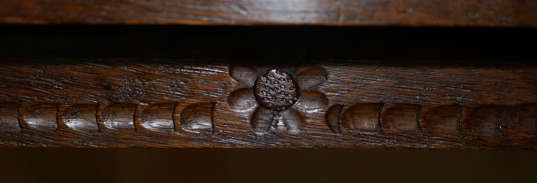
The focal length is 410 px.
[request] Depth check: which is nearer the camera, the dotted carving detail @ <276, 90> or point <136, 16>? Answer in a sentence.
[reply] When the dotted carving detail @ <276, 90> and point <136, 16> are compared by distance to the camera, the closer is point <136, 16>.
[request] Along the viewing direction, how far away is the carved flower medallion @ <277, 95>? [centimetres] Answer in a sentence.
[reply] Seen from the camera, the carved flower medallion @ <277, 95> lies at a depth of 23.6 cm.
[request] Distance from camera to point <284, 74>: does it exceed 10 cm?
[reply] Yes.
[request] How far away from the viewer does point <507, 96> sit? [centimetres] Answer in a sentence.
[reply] Point <507, 96> is at a depth of 23.1 cm.
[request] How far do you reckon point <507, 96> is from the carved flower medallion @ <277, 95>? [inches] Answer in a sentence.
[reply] The carved flower medallion @ <277, 95> lies at a distance from point <507, 96> of about 5.1 in.
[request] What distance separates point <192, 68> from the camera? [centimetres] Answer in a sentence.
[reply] The distance from the camera to point <192, 68> is 23.4 cm.
